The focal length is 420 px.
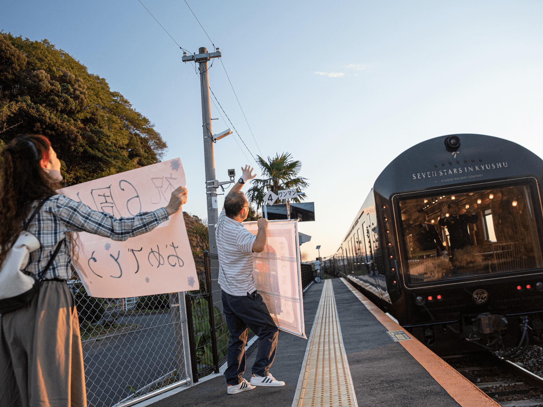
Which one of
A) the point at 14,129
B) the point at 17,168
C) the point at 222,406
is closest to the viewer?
the point at 17,168

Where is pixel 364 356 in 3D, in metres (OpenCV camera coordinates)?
(1.12, 1.86, 5.15)

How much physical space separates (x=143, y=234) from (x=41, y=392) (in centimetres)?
116

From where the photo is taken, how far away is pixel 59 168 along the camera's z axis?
2396 millimetres

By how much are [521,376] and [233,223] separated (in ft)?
13.3

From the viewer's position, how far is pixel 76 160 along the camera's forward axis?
2704 cm

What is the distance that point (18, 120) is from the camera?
23.8 metres

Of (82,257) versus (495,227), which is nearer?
(82,257)

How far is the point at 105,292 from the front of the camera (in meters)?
2.89

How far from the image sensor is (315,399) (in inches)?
138

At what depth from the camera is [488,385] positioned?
4.95m

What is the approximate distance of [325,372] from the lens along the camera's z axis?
439cm

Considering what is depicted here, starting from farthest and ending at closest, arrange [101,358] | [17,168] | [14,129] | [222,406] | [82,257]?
[14,129] → [101,358] → [222,406] → [82,257] → [17,168]

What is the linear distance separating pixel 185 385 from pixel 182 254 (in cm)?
198

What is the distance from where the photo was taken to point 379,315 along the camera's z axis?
8576mm

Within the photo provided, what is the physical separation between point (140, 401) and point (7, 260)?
2.45 meters

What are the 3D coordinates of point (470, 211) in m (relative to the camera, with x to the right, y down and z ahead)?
(2.58, 0.11, 5.52)

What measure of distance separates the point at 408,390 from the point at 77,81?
97.9 ft

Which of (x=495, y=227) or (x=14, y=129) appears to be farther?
(x=14, y=129)

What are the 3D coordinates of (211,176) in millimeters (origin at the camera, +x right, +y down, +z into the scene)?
(-1741, -773, 12259)

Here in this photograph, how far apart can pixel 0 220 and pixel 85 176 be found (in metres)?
27.7

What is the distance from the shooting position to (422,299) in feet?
17.4

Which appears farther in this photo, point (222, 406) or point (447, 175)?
point (447, 175)
